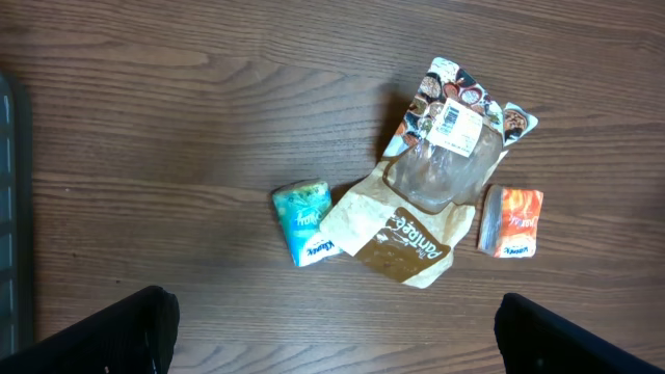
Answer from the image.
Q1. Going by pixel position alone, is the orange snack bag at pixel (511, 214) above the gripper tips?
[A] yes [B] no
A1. A

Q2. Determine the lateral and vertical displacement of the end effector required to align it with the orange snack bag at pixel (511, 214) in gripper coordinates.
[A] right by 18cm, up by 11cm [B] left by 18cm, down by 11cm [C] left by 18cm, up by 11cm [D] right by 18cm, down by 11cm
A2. D

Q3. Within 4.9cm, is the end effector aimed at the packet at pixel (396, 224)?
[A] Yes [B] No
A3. B

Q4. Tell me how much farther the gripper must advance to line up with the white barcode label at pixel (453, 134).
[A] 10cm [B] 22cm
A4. B

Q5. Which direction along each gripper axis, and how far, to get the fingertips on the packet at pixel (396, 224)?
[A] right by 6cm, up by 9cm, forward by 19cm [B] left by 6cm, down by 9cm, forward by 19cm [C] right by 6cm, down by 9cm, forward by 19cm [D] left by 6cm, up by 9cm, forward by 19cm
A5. C

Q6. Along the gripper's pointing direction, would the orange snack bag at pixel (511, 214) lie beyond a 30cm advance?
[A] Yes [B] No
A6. B

